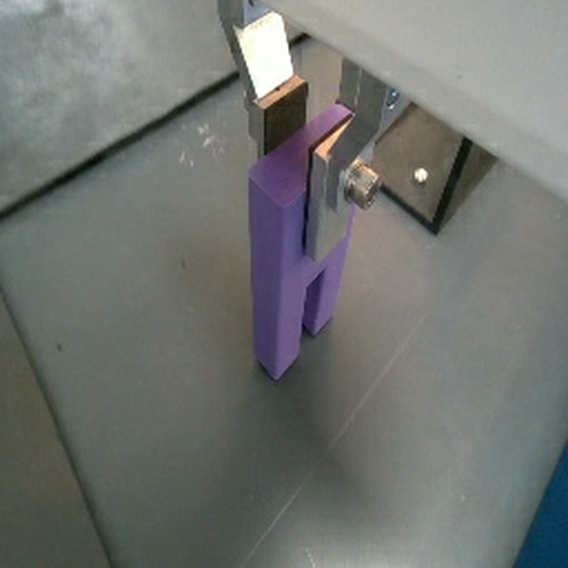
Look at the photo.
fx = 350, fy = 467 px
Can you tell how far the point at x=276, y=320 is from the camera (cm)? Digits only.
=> 17.0
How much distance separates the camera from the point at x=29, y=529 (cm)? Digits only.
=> 14.2
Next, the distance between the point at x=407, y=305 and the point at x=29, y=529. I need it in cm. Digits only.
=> 21.7
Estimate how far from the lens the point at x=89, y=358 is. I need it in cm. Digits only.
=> 20.8
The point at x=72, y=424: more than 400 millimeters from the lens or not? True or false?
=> False
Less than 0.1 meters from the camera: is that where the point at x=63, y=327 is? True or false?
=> False
